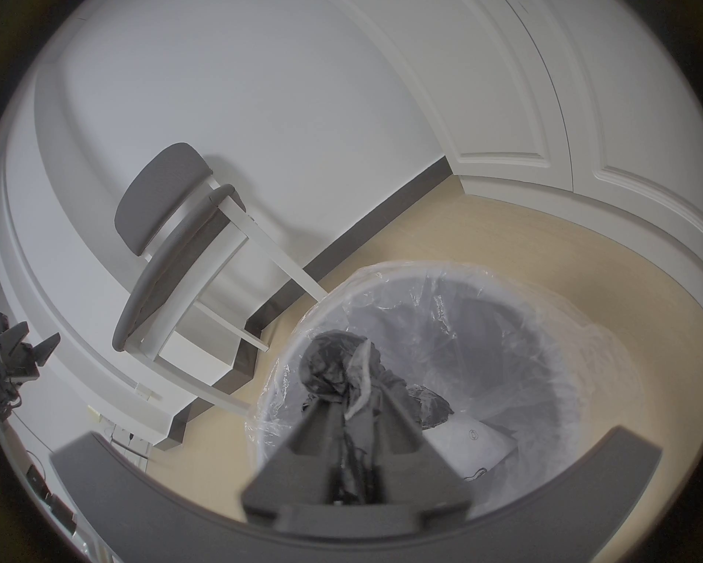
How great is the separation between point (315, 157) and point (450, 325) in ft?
2.374

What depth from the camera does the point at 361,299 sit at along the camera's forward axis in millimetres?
187

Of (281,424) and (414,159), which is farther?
(414,159)

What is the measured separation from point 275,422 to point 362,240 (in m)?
0.752

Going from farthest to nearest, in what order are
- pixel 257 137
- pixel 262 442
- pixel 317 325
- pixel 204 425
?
pixel 204 425 > pixel 257 137 > pixel 317 325 > pixel 262 442

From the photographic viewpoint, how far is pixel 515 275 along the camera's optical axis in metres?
0.318

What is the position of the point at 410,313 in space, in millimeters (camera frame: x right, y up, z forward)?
(54, -29, 170)

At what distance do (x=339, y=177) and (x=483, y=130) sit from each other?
51.2 centimetres

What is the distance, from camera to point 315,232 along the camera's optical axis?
0.759 meters

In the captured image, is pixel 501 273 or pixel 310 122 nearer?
pixel 501 273

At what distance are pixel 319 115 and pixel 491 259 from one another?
0.726 meters

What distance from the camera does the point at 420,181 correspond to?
2.487ft

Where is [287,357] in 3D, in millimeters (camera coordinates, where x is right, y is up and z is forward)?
(-64, -76, 178)

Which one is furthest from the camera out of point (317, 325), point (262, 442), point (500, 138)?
point (500, 138)

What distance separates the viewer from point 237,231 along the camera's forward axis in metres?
0.282

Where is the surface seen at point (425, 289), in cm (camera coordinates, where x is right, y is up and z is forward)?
(6.2, -0.7, 15.5)

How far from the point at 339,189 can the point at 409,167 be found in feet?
1.049

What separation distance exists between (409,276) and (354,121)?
2.419 ft

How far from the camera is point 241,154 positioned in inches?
21.78

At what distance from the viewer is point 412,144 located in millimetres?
676

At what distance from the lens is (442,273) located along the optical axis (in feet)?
0.460

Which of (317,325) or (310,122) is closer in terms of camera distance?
(317,325)

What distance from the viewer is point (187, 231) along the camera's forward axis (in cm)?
22.8
